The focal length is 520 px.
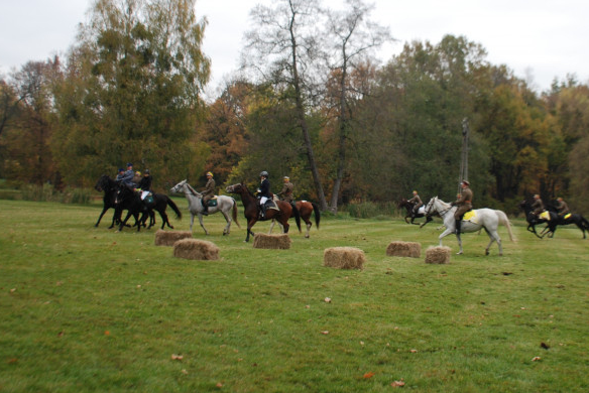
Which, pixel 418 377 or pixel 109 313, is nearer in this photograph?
pixel 418 377

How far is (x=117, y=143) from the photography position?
40.0 metres

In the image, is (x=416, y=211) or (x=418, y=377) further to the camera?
(x=416, y=211)

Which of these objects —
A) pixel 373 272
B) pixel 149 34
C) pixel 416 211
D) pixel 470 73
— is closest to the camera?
pixel 373 272

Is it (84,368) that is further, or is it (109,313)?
(109,313)

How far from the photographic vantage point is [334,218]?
36.8m

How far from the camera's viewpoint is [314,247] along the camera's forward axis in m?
17.3

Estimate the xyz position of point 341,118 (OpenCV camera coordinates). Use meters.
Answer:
(3.61, -5.94, 39.20)

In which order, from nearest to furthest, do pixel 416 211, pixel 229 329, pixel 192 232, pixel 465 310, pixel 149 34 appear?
pixel 229 329
pixel 465 310
pixel 192 232
pixel 416 211
pixel 149 34

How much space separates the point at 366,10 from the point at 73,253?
100 feet

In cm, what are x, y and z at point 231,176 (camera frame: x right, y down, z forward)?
(-543, -190, 4859)

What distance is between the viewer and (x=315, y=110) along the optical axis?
1554 inches

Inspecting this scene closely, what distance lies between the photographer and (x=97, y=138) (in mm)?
39732

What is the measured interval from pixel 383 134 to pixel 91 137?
69.1ft

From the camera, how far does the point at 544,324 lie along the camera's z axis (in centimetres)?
856

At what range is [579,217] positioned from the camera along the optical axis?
25.6 m

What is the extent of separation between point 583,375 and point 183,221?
22.6 meters

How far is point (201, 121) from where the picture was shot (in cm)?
4348

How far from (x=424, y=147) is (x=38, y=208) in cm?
3286

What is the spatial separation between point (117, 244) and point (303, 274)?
20.7ft

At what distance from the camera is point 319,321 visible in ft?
28.0

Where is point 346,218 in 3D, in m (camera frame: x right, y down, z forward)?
(3.81, 1.49, 37.53)

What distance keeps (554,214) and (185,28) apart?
3098cm
